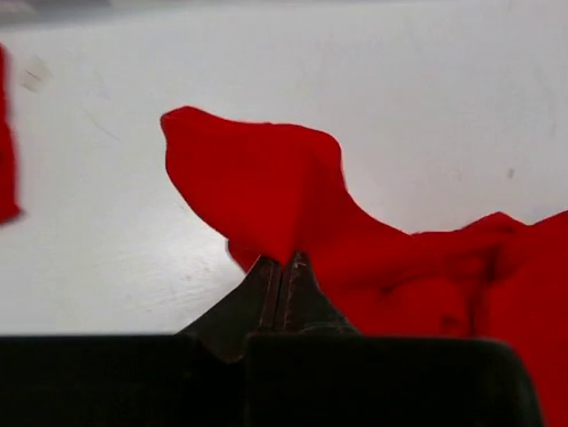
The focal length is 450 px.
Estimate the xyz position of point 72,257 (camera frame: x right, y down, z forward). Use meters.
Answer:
(-0.177, 0.037, 0.380)

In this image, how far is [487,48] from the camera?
47.3cm

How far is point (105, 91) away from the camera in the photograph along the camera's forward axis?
0.420 m

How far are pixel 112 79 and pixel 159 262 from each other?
180mm

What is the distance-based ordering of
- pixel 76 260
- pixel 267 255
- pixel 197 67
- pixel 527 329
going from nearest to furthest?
1. pixel 267 255
2. pixel 527 329
3. pixel 76 260
4. pixel 197 67

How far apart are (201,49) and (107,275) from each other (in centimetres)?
23.0

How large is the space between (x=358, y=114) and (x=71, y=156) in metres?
0.268

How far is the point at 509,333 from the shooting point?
33.7 centimetres

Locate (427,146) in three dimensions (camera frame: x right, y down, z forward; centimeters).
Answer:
(14.2, -6.6, 43.6)

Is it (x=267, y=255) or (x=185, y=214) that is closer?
(x=267, y=255)

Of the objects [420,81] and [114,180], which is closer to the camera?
[114,180]

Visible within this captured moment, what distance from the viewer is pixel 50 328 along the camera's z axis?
1.198ft

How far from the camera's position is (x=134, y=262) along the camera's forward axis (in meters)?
0.384

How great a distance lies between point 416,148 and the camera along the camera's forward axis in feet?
1.426

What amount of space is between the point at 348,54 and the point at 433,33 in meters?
0.101

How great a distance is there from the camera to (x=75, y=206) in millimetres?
391

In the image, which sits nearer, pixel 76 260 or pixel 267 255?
pixel 267 255

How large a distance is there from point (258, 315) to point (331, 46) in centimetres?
41.6

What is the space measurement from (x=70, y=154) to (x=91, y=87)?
6.8cm

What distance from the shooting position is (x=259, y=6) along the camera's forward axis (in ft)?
1.509

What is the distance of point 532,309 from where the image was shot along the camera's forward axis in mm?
338

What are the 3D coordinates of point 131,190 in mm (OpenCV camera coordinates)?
(-134, -21, 399)

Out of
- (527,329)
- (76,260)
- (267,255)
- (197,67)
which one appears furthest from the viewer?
(197,67)
